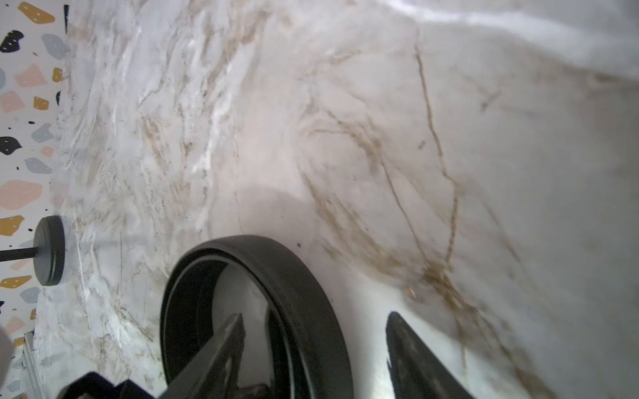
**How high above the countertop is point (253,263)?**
3.1 cm

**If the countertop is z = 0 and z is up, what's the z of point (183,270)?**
3.3 cm

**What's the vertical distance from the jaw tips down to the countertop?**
3.0 cm

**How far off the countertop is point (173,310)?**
3.0 cm

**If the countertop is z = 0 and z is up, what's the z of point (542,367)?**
0.0 cm

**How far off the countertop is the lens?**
11.4 cm

